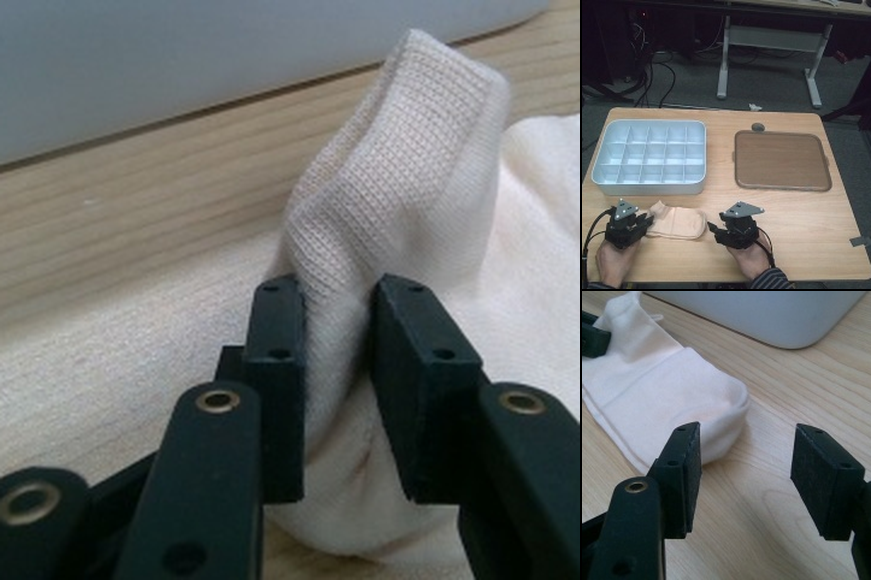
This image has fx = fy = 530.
The range offset of the spot at pixel (262,230) beyond the spot at pixel (59,400) is one inch.
The range offset of the spot at pixel (375,363) beyond the spot at pixel (530,414) is one inch.
Taking depth into account, the spot at pixel (530,414) and the spot at pixel (59,400) are three inches apart.
From where the picture was taken, the spot at pixel (489,199) is about four inches away.
Along the camera's viewing axis, the spot at pixel (339,179) is three inches out.
The spot at pixel (382,520) sits three inches from the camera.
The straight-line distance between the spot at pixel (382,520) and the spot at pixel (339,179) is two inches.
